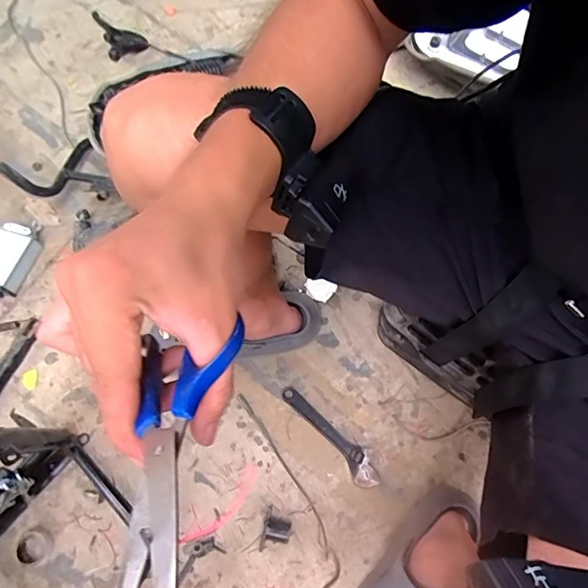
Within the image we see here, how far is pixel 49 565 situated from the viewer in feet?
2.086

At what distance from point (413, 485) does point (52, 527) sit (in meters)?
0.531

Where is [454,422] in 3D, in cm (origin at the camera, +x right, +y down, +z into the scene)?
(24.9, 20.0, 67.1)

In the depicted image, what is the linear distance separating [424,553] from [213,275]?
48.9cm

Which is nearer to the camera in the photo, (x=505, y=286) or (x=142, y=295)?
(x=142, y=295)

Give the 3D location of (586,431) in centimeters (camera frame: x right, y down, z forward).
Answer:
(21.5, 10.1, 31.4)

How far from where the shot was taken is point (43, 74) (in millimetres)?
939

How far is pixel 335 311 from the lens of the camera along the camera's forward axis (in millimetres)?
768

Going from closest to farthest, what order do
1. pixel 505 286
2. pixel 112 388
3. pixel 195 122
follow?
1. pixel 112 388
2. pixel 195 122
3. pixel 505 286

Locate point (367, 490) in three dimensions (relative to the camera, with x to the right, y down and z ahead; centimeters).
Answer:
(11.0, 29.3, 64.3)

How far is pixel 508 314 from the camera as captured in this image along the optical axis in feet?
1.249

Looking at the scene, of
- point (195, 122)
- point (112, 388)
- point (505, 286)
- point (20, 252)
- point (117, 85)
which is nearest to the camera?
point (112, 388)

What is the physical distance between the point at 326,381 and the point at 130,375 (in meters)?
0.542

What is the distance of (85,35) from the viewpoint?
0.952m

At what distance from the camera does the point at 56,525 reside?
0.658 m

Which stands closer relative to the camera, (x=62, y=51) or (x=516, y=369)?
(x=516, y=369)

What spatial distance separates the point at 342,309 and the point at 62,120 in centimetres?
65.6

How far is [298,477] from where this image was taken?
66.5cm

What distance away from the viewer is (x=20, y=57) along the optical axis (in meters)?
0.938

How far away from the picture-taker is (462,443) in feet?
2.163

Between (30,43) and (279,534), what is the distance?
3.376 ft

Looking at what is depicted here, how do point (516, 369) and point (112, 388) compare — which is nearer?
point (112, 388)

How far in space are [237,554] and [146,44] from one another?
955 millimetres
